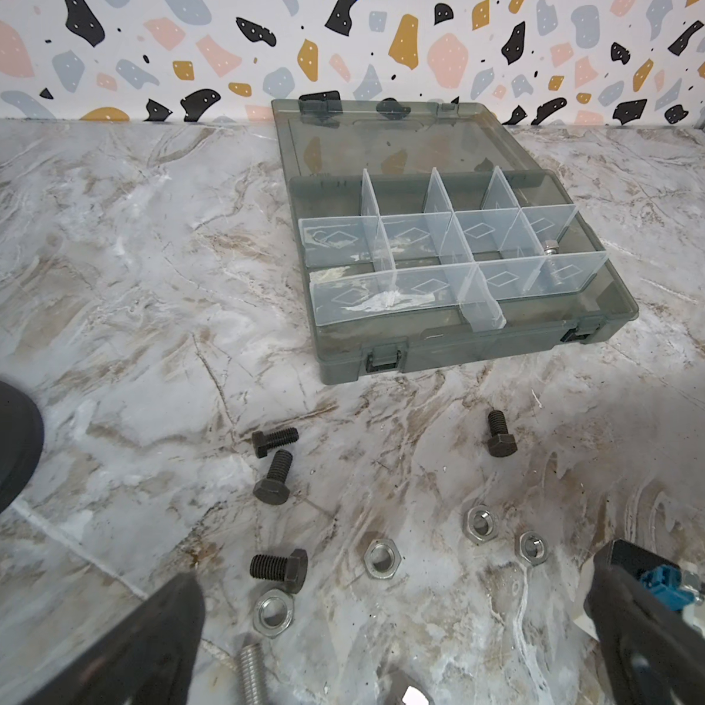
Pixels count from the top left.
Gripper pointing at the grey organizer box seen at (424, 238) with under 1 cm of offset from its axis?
No

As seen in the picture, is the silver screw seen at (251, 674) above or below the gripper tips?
Below

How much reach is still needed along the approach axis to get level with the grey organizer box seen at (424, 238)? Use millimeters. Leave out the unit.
345

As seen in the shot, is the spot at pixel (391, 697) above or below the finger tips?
Below

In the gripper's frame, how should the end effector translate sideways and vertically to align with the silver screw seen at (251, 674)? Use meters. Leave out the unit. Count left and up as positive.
+0.087, -0.167

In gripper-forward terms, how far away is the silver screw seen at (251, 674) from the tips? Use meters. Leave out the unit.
0.069

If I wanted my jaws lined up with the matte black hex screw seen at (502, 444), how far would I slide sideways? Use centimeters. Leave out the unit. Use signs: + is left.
-8.1

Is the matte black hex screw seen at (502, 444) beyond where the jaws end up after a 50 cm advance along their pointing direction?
No

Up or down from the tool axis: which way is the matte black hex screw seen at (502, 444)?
down

